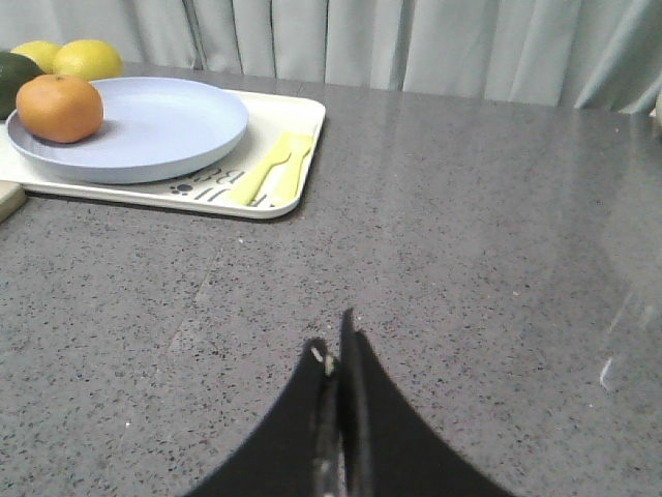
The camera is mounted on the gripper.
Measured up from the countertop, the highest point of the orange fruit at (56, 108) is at 0.064m.
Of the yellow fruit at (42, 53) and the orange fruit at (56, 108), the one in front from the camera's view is the orange fruit.
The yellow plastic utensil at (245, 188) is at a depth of 0.459m.
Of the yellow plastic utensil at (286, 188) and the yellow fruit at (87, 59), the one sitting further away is the yellow fruit.
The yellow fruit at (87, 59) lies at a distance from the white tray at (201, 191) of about 0.257m.
